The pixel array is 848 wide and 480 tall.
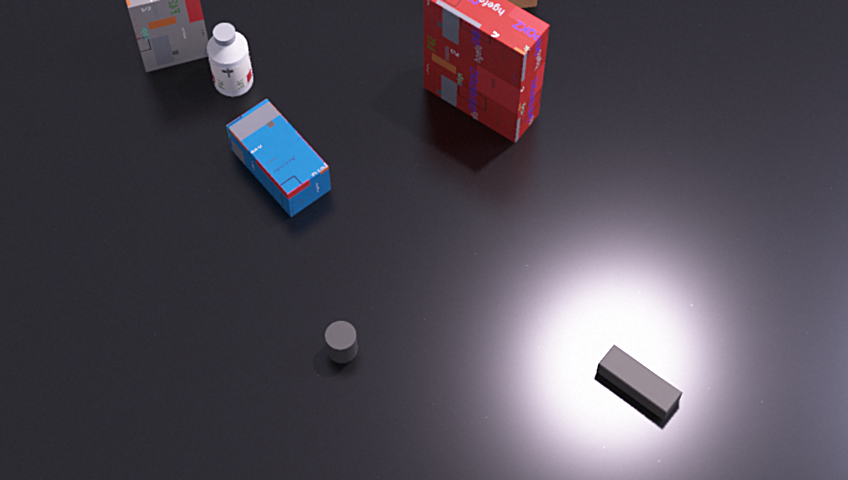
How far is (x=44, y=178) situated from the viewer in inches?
84.54

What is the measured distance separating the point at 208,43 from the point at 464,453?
2.210 ft

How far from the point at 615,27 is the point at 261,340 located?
0.702m

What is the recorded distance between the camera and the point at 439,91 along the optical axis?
2.196 metres

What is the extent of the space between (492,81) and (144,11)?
48.4 centimetres

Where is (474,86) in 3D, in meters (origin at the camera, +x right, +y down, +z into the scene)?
(0.069, -0.210, 2.122)

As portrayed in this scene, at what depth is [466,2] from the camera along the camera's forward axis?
6.621 ft

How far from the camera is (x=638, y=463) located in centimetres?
195.5

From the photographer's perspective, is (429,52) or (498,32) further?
(429,52)

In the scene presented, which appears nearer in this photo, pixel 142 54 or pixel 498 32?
pixel 498 32

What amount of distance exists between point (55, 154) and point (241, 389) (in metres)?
0.450

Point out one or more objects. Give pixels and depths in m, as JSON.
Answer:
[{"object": "box", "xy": [279, 157], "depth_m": 2.088}]

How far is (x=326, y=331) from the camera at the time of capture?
78.36 inches

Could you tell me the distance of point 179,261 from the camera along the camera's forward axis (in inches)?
82.19

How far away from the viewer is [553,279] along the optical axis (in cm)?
207.5

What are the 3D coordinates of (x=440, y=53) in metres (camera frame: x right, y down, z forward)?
(0.023, -0.254, 2.111)

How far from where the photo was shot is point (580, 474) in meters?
1.948
